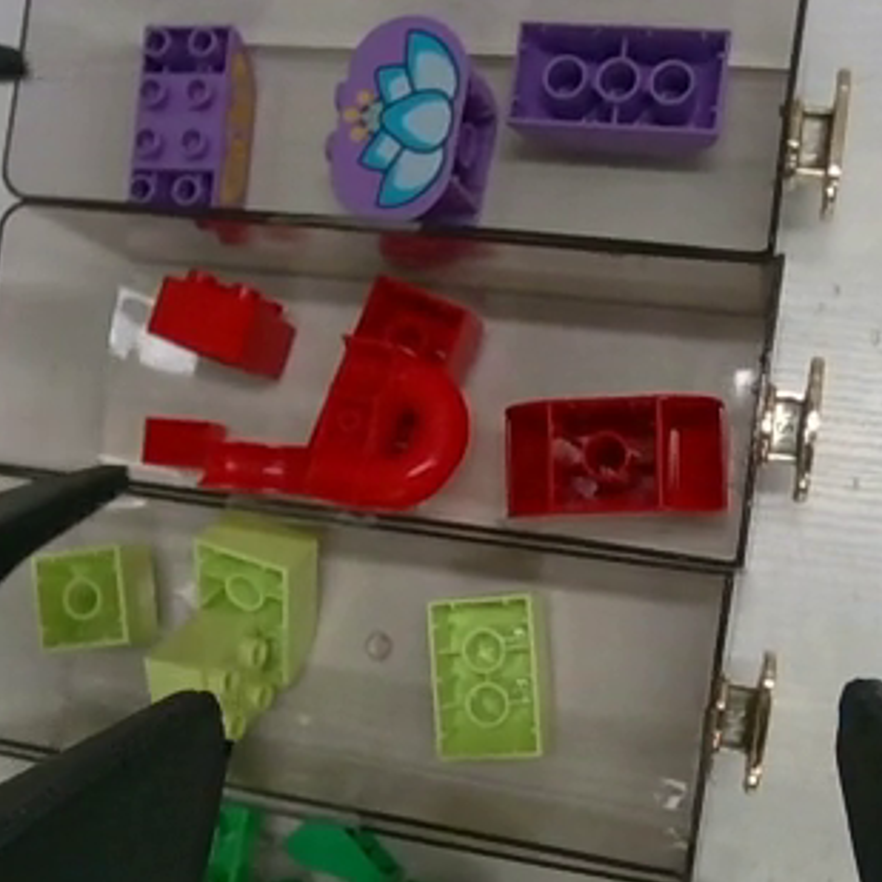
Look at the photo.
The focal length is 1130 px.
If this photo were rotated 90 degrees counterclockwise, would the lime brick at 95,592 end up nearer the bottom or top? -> bottom
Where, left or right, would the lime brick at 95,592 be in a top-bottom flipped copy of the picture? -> left
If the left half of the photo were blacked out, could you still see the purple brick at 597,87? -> yes
